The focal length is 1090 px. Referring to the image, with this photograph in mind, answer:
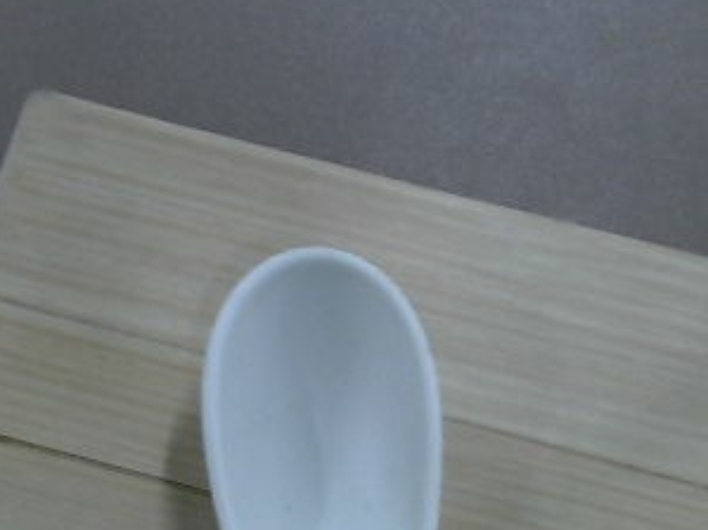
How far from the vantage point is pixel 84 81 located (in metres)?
0.21

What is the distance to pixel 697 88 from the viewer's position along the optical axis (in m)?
0.23

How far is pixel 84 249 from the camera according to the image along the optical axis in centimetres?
18.5

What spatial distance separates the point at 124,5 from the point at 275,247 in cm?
6.7

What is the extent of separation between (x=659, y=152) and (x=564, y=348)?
0.06 meters

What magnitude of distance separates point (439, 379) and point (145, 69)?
0.285 feet

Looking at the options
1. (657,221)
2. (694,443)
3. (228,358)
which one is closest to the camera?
(228,358)

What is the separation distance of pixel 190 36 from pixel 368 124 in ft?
0.13

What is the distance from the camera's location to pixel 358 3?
0.751 ft

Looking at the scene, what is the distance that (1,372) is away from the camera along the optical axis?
17.6 cm

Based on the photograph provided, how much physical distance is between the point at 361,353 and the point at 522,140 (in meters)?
0.07

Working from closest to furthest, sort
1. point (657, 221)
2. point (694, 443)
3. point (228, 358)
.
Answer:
1. point (228, 358)
2. point (694, 443)
3. point (657, 221)

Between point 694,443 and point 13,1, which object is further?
point 13,1

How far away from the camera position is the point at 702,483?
0.603 ft

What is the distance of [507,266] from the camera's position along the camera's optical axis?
7.64 inches

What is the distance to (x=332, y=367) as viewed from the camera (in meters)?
0.17

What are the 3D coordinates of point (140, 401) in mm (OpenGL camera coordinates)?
(-35, -22, -177)

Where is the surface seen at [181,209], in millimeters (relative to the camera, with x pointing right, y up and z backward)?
(-30, 10, -190)

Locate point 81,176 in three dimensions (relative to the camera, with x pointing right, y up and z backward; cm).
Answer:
(-4.8, 1.6, -19.0)

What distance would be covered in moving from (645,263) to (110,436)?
97 millimetres

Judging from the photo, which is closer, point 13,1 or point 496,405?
point 496,405

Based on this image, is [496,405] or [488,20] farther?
[488,20]

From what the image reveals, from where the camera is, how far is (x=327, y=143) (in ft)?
0.71
